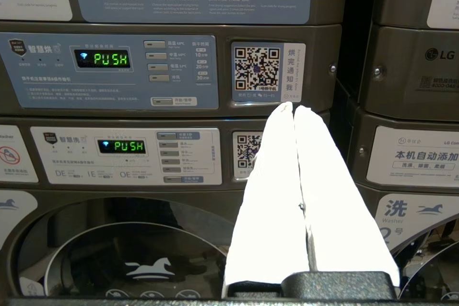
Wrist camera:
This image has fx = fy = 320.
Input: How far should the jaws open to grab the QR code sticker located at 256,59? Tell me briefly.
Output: The QR code sticker located at 256,59: about 6.2 cm.
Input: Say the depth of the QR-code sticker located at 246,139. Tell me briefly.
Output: Looks like 48.9 cm.
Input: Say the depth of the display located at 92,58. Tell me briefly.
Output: About 41.5 cm from the camera.
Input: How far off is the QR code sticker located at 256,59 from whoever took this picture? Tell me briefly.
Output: The depth is 43.1 cm.
